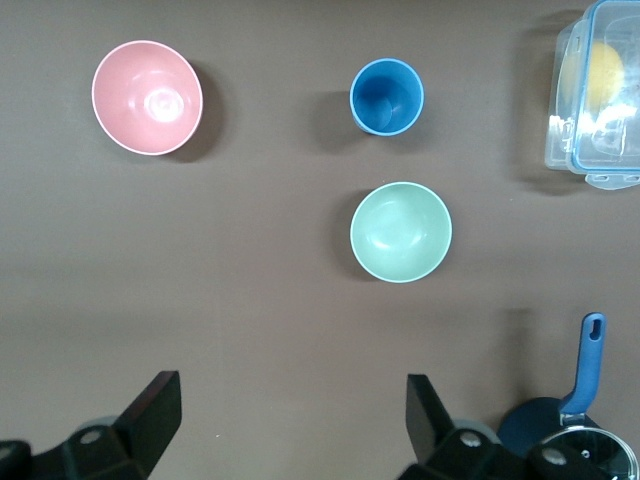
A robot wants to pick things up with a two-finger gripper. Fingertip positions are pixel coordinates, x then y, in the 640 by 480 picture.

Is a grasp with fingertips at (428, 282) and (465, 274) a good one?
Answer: No

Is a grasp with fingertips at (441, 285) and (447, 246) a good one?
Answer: No

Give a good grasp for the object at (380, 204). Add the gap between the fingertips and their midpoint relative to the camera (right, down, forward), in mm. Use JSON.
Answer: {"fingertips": [[388, 284], [391, 244]], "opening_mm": 58, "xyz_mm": [95, 33, 546]}

